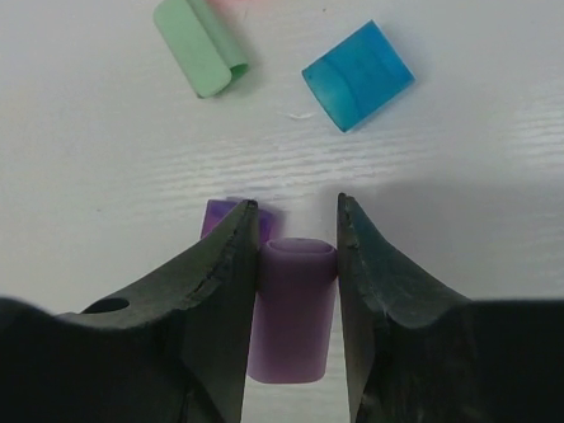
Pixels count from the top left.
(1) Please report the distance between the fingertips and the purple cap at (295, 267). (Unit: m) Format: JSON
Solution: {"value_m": 0.022}
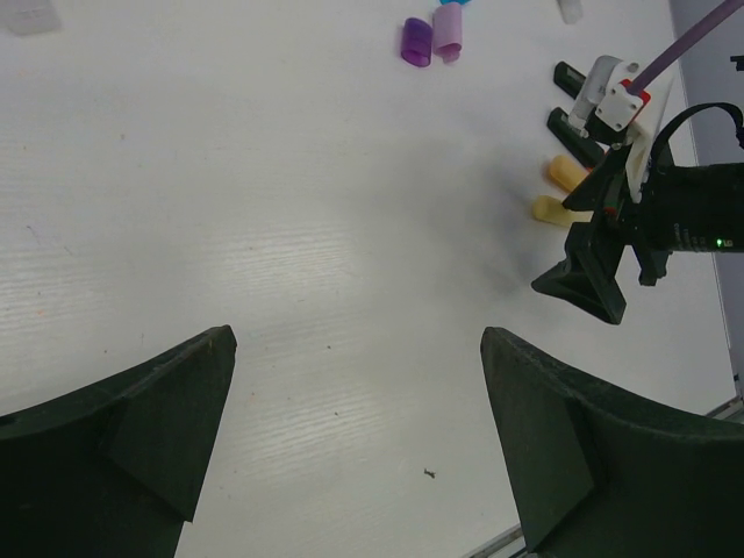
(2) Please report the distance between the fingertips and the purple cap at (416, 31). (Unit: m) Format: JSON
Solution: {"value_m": 0.303}
